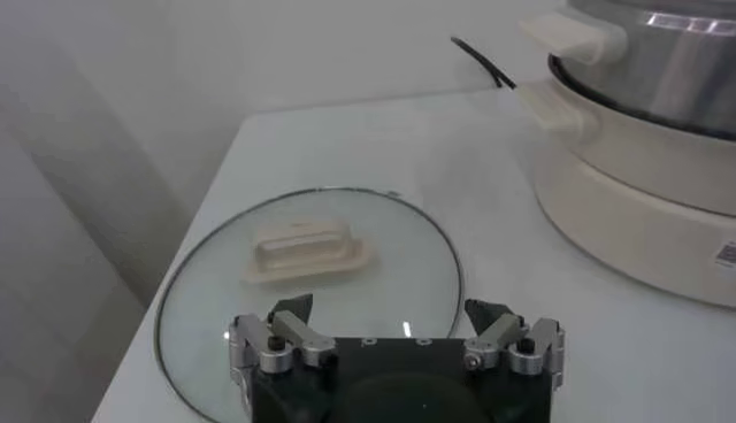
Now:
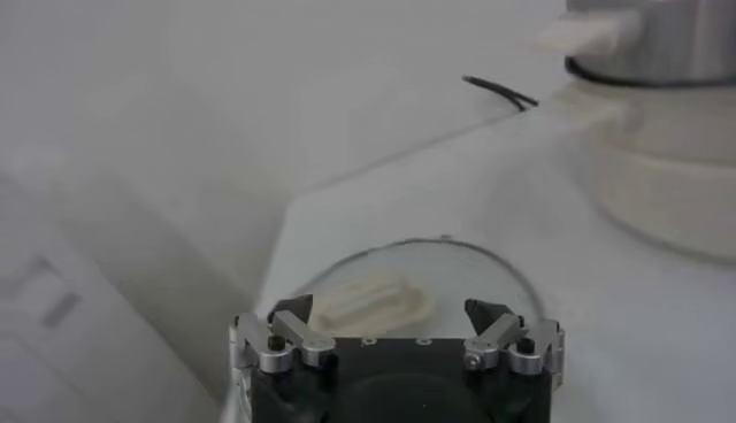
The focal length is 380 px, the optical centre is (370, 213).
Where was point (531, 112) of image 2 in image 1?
[504, 92]
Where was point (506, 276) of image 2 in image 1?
[440, 244]
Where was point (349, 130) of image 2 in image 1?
[323, 60]
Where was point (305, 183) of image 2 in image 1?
[265, 103]
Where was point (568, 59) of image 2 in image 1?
[552, 56]
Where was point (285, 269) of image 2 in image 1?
[229, 189]
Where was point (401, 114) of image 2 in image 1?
[380, 58]
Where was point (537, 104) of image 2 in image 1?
[513, 86]
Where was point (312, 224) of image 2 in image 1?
[264, 149]
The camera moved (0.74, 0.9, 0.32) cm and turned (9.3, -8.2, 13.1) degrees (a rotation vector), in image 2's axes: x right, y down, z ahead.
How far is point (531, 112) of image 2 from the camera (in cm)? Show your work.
Same point in image 1: (504, 92)
Lens distortion: small
Without the rotation = (504, 92) rotated by (-9.3, 8.2, -13.1) degrees = (536, 119)
Parallax in y = 119 − 112 = 7 px, too small to triangulate
Depth by eye ≈ 66.7 cm
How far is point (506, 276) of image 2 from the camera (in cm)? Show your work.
Same point in image 1: (440, 244)
Lens distortion: small
Without the rotation = (440, 244) rotated by (-9.3, 8.2, -13.1) degrees = (513, 285)
Parallax in y = 285 − 276 = 9 px, too small to triangulate
Depth by eye ≈ 36.6 cm
